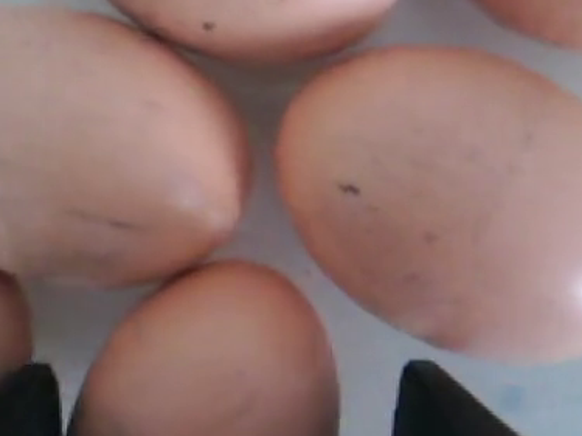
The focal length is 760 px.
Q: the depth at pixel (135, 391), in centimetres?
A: 10.3
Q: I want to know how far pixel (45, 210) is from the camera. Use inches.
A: 4.0
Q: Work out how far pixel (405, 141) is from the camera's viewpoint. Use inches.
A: 4.0
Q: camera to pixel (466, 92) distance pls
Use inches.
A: 4.1
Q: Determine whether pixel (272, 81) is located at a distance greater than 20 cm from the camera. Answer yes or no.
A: no
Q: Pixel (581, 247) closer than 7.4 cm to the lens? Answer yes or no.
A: no
